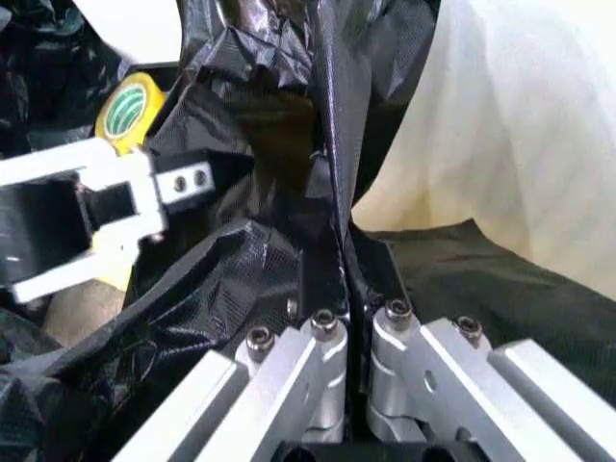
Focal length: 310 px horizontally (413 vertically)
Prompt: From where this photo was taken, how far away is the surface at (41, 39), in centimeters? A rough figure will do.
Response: 56 cm, roughly.

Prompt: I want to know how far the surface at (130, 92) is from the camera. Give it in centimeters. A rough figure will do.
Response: The surface at (130, 92) sits about 54 cm away.

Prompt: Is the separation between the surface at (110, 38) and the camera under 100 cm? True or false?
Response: true

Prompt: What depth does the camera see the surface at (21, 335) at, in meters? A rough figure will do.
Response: The camera is 0.47 m from the surface at (21, 335).

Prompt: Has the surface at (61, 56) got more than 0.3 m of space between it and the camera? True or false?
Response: true

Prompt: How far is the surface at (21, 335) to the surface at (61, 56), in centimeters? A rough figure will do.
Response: approx 39 cm

